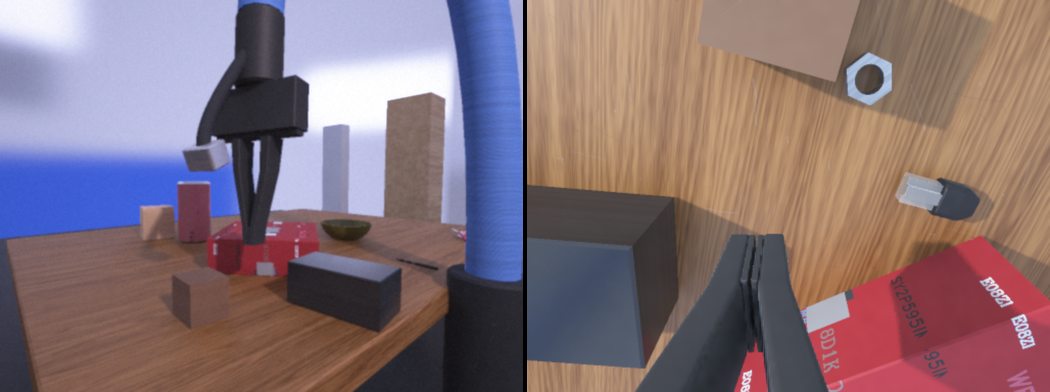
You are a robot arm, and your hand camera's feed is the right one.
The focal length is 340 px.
For pixel [939, 233] and the block near [598, 274], whose distance to the camera is larger?
Pixel [939, 233]
what is distance of pixel [536, 183] to the camera
Use inches.
Roughly 5.9 inches
Who's closer to the camera, pixel [775, 142] or pixel [625, 271]?
Pixel [625, 271]
Guess how far the plug near [938, 196] is from the lens. Use inches.
Roughly 5.4 inches
